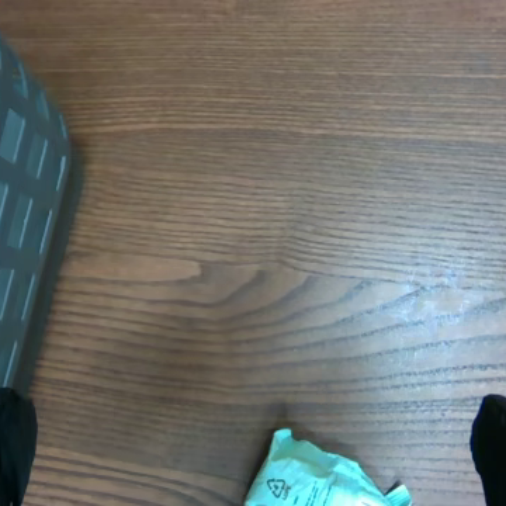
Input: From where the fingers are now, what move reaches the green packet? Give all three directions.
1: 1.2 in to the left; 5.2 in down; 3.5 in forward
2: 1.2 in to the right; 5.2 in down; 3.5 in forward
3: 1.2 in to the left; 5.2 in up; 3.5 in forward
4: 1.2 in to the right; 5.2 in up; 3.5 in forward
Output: 2
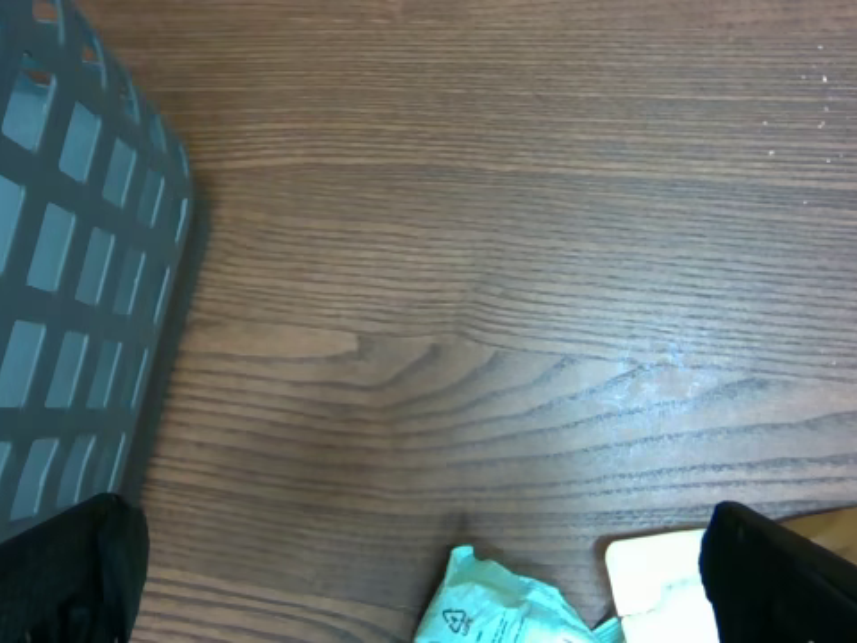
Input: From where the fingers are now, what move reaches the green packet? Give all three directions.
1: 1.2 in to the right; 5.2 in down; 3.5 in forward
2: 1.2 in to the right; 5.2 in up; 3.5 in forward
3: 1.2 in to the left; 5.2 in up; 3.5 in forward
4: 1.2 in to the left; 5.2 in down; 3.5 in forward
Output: 1
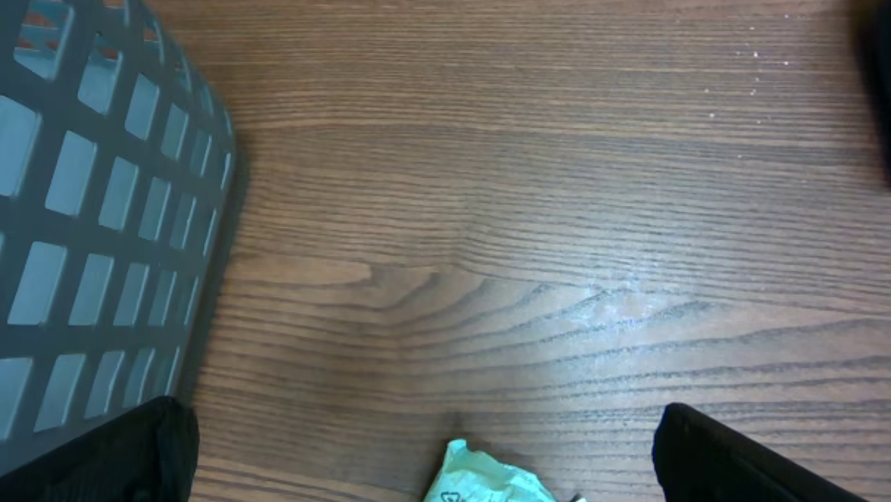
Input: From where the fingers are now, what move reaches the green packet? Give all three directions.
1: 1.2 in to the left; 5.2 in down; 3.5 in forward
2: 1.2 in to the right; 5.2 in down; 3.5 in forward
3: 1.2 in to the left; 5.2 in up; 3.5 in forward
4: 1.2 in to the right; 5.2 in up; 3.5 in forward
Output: 2
